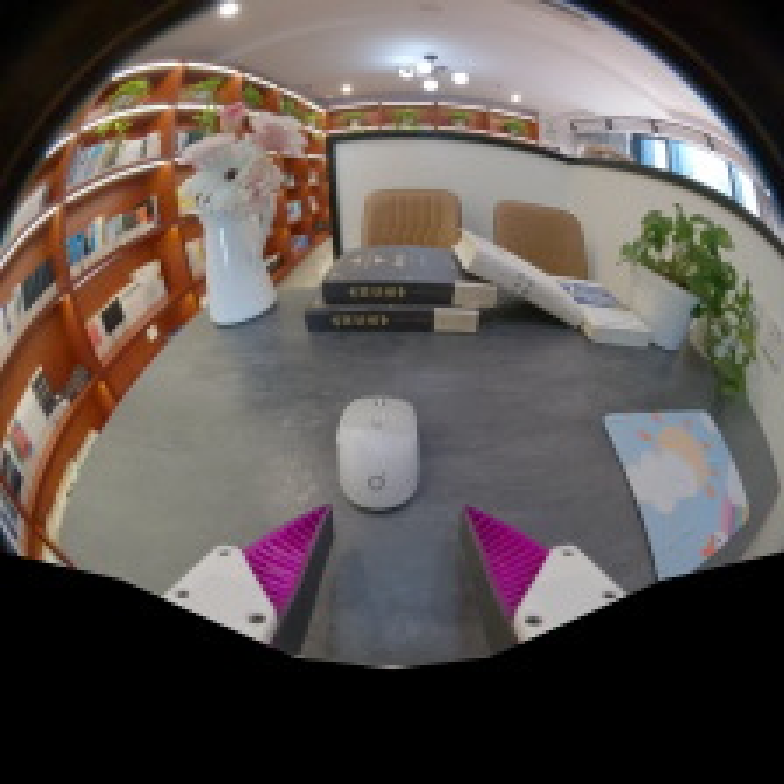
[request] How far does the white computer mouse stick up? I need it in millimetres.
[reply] 39 mm.
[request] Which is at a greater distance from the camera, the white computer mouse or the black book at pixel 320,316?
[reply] The black book.
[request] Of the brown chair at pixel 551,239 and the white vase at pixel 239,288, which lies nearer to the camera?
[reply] The white vase.
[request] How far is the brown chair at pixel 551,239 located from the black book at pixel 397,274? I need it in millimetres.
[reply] 867 mm.
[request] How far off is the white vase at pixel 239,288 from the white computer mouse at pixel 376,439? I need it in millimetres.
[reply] 369 mm.
